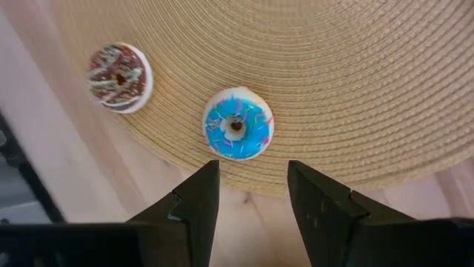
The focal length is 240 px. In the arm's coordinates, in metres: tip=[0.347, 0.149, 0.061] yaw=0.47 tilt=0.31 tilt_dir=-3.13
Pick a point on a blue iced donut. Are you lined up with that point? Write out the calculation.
Blue iced donut: pixel (238, 119)
Going straight down, the gripper lands at: (276, 139)
Error right in the image ≈ -0.024 m
Error up in the image ≈ 0.016 m
Image right, in the arm's axes = (cos(yaw), sin(yaw)) = (cos(0.47), sin(0.47)) = (0.892, 0.453)
Image up, in the arm's axes = (-sin(yaw), cos(yaw)) = (-0.453, 0.892)
Move = error right × image right + error up × image up = -0.024 × (0.892, 0.453) + 0.016 × (-0.453, 0.892) = (-0.029, 0.003) m
Target = tip + move = (0.347, 0.149) + (-0.029, 0.003) = (0.318, 0.152) m
Distance to move = √((-0.029)² + 0.003²) = 0.029 m
Lined up (within 0.02 m)? 0.029 ≥ 0.02, so no
